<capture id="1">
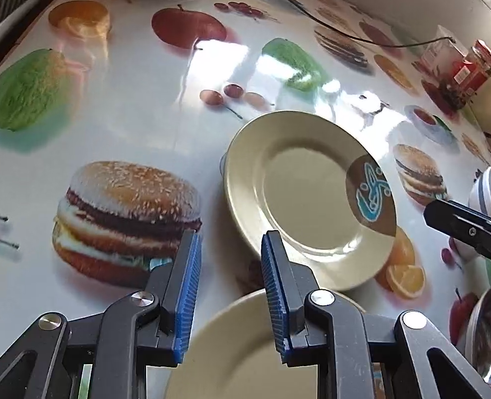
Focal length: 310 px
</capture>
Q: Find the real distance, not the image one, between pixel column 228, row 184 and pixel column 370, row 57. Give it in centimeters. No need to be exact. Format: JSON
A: {"value_cm": 36}
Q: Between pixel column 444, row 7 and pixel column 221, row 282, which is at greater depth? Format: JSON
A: {"value": "pixel column 444, row 7"}
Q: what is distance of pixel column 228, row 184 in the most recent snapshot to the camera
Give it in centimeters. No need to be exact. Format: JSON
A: {"value_cm": 20}
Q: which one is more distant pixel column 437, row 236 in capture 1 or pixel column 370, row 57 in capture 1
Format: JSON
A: {"value": "pixel column 370, row 57 in capture 1"}
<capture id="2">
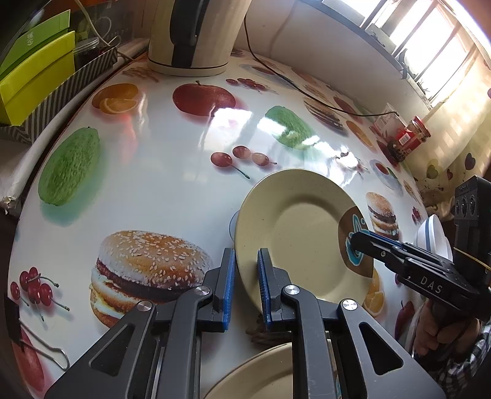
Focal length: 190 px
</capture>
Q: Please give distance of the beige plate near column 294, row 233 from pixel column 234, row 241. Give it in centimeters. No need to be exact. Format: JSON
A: {"value_cm": 6}
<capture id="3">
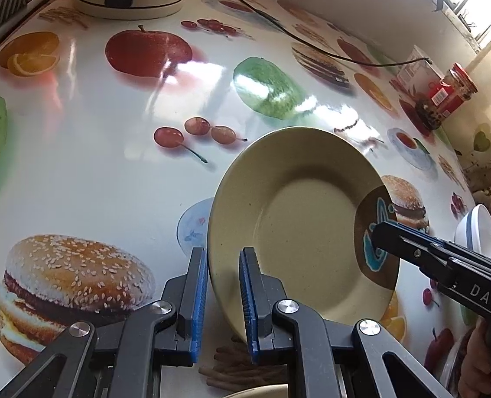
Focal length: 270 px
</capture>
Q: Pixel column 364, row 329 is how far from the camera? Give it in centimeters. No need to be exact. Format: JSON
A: {"value_cm": 7}
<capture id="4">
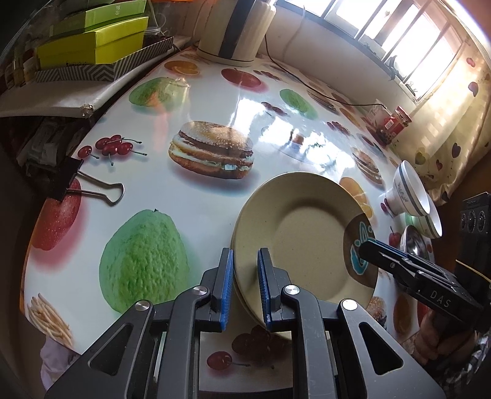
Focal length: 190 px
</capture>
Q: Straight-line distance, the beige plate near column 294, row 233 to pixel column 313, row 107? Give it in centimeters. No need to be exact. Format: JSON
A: {"value_cm": 33}
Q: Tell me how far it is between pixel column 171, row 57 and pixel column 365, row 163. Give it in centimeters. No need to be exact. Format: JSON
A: {"value_cm": 47}
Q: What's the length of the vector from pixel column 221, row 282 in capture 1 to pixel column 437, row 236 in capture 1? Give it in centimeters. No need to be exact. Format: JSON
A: {"value_cm": 24}
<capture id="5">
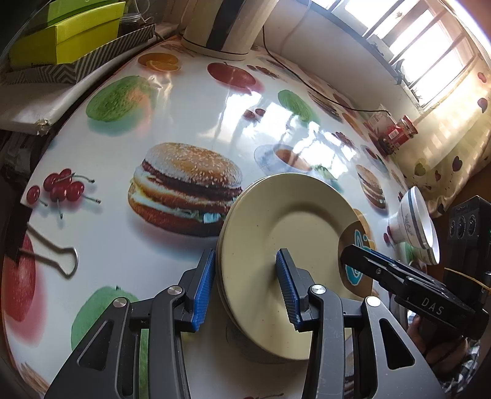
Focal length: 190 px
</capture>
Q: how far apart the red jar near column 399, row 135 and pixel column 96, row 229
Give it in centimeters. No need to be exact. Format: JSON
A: {"value_cm": 64}
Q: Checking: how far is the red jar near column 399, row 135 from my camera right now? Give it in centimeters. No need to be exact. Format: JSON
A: {"value_cm": 37}
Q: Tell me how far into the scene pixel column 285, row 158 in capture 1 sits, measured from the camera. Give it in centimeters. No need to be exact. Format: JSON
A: {"value_cm": 24}
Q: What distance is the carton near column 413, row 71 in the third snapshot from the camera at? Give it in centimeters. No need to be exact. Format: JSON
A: {"value_cm": 41}
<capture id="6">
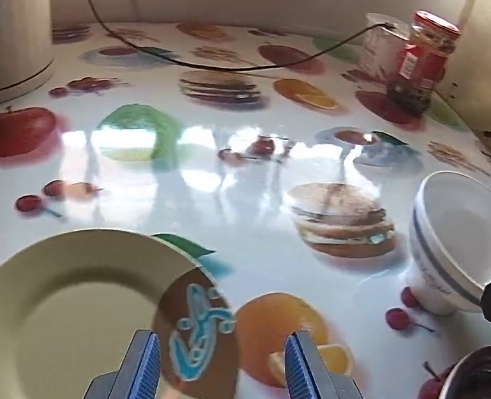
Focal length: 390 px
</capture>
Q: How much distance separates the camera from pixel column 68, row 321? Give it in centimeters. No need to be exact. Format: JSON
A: {"value_cm": 19}
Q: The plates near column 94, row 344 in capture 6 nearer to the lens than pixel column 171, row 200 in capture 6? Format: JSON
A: {"value": true}
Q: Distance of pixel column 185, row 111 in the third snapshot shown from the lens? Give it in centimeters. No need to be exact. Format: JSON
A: {"value_cm": 19}
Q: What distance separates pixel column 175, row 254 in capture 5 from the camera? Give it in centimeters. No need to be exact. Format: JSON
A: {"value_cm": 12}
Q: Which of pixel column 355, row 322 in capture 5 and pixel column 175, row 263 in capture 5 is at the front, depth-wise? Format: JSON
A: {"value": "pixel column 355, row 322 in capture 5"}
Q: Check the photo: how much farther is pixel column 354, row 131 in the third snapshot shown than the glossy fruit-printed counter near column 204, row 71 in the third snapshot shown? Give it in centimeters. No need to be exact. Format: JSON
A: {"value_cm": 5}
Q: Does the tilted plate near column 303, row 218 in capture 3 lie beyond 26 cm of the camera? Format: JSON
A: {"value": false}
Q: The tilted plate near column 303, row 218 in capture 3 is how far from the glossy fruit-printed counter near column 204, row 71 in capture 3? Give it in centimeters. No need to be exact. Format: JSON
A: {"value_cm": 16}
